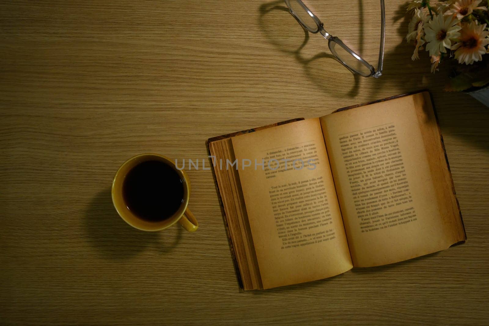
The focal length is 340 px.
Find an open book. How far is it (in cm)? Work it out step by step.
Pixel: (336, 191)
Opposite edges: (225, 215), (448, 168)
Size in pixels = √((448 − 225)² + (215 − 168)²) = 228 px
Real size ≈ 24.4 cm
Distance from the camera = focal length × real size ÷ size in pixels = 340 × 24.4 ÷ 228 = 36.4 cm
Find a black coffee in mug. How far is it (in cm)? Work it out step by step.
Pixel: (153, 190)
Opposite edges: (127, 172), (178, 209)
Size in pixels = √((178 − 127)² + (209 − 172)²) = 63 px
Real size ≈ 6.5 cm
Distance from the camera = focal length × real size ÷ size in pixels = 340 × 6.5 ÷ 63 = 35.1 cm
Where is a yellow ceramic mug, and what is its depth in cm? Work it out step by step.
Pixel: (140, 222)
Opposite edges: (115, 173), (196, 228)
Size in pixels = √((196 − 115)² + (228 − 173)²) = 98 px
Real size ≈ 9.7 cm
Distance from the camera = focal length × real size ÷ size in pixels = 340 × 9.7 ÷ 98 = 33.7 cm
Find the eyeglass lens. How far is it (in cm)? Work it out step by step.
Pixel: (349, 59)
Opposite edges: (329, 43), (369, 75)
Size in pixels = √((369 − 329)² + (75 − 43)²) = 51 px
Real size ≈ 5.5 cm
Distance from the camera = focal length × real size ÷ size in pixels = 340 × 5.5 ÷ 51 = 36.7 cm
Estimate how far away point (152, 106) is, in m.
0.385
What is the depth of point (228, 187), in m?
0.382
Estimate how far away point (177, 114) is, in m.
0.383
